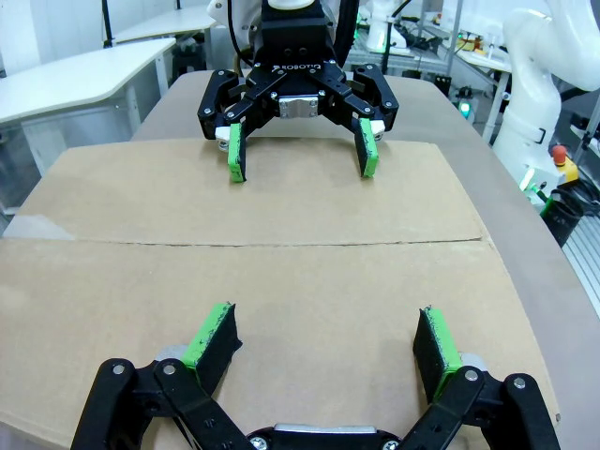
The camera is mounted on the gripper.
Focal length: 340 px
Quick one: depth of point column 120, row 94, in centimetres? Answer in a sentence. I'd estimate 89.5 cm.
Quick one: depth of point column 103, row 79, in centimetres? Answer in a sentence. I'd estimate 76.2 cm.
Quick one: depth of point column 333, row 412, in centimetres? Answer in a sentence. I'd estimate 11.6 cm.
